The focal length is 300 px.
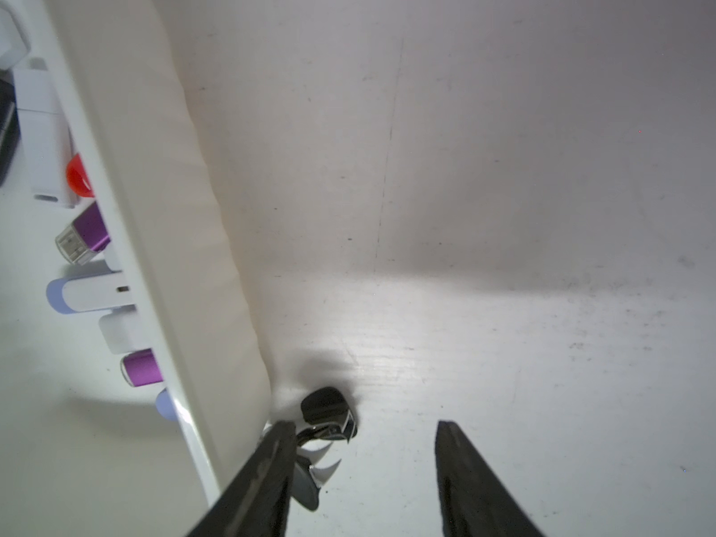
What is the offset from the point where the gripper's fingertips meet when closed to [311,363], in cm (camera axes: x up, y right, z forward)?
(0.5, -2.4, 5.9)

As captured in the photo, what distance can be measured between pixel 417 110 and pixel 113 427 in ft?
0.773

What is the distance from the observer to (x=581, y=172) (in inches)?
4.68

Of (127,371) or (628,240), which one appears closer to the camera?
(628,240)

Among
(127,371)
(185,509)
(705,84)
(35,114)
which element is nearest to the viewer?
(705,84)

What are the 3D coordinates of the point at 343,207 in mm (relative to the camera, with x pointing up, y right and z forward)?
(25, -7, 133)

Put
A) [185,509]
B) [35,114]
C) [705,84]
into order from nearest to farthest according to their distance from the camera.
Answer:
[705,84]
[35,114]
[185,509]

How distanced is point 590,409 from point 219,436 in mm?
163

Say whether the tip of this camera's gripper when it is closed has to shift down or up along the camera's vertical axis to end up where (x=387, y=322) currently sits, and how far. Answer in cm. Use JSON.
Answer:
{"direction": "up", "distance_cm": 2.6}

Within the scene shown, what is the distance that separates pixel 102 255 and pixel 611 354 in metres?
0.242

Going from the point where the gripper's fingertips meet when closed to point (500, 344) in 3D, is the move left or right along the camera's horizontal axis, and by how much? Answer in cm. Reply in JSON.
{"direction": "right", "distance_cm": 6.6}

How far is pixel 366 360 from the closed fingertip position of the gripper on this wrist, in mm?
55

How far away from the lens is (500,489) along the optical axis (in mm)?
67

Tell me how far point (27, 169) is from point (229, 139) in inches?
3.88

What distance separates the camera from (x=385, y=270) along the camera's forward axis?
0.451 feet

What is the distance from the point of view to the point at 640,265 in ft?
0.407

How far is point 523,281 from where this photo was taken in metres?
0.131

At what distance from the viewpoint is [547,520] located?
0.522ft

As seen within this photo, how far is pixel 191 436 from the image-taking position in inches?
4.07

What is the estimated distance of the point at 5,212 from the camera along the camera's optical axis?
149 millimetres

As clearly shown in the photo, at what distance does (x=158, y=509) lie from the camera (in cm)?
19.4

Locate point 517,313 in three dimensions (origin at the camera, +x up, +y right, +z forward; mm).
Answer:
(-19, 71, 135)

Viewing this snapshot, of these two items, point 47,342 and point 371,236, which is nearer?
point 371,236

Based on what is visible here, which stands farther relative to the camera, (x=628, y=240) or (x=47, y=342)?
(x=47, y=342)

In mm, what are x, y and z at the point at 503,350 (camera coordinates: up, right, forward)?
(-35, 67, 140)

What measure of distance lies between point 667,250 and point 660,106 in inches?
2.04

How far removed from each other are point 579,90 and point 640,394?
4.96 inches
